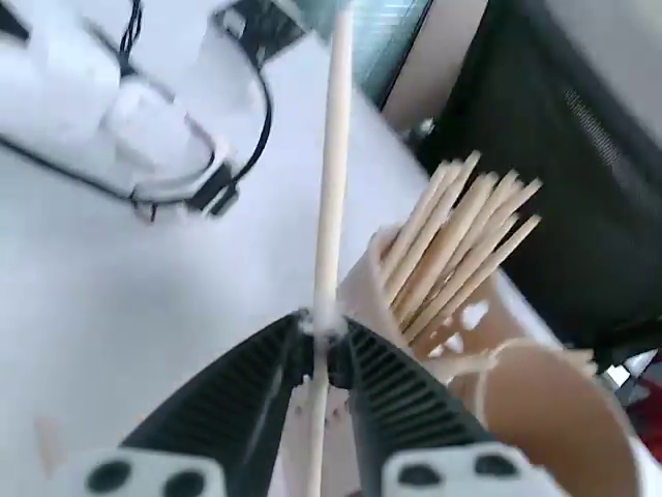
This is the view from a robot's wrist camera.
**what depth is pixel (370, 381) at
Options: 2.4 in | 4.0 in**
4.0 in

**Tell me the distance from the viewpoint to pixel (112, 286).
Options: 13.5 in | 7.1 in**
13.5 in

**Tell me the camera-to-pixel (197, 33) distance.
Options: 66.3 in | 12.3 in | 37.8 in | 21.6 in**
21.6 in

